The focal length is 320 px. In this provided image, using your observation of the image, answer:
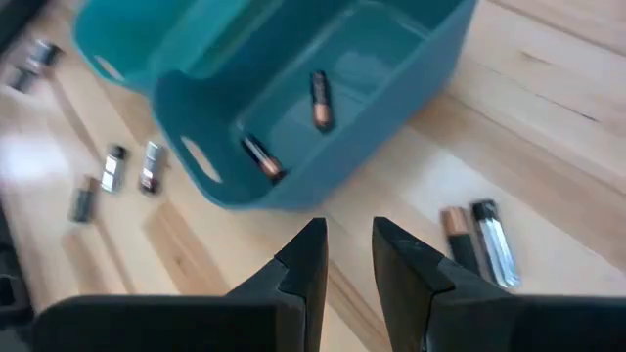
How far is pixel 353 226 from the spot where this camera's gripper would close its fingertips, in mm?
118

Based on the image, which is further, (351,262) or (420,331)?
(351,262)

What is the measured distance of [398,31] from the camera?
0.833 feet

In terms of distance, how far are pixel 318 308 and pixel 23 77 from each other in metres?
0.594

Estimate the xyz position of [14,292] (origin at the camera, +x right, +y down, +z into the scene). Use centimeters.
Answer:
(-29.6, 11.2, 30.9)

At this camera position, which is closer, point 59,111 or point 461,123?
point 461,123

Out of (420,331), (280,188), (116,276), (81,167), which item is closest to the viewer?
(420,331)

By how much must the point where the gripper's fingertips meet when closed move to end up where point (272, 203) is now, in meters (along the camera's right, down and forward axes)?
(-0.033, -0.005, 0.061)

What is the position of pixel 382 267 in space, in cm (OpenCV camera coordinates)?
(1.9, 2.5, 9.0)

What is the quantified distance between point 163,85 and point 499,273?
0.817ft

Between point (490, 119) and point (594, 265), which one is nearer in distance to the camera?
point (594, 265)

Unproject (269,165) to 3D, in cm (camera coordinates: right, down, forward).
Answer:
(-3.5, -1.0, 24.6)

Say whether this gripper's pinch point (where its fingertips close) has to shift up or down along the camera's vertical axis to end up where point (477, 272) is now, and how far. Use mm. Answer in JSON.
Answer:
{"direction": "down", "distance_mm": 35}

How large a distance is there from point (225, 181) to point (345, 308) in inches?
4.58

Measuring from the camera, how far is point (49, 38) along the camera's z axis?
48.0cm

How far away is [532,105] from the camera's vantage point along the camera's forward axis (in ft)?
0.675

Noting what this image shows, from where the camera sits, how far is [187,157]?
0.656ft

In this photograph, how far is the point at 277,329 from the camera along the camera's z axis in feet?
0.126

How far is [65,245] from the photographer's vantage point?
0.329m

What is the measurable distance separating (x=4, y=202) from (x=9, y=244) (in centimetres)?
6.7

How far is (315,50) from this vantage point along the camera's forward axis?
0.912ft

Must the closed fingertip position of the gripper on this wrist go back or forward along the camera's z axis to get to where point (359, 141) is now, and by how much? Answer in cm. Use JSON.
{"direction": "forward", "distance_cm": 8.1}

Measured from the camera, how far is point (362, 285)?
0.211 meters

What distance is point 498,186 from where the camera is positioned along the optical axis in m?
0.199

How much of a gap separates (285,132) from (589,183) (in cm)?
20.6

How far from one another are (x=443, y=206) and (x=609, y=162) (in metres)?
0.094

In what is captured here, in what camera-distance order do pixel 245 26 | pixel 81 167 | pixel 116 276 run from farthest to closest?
pixel 81 167
pixel 116 276
pixel 245 26
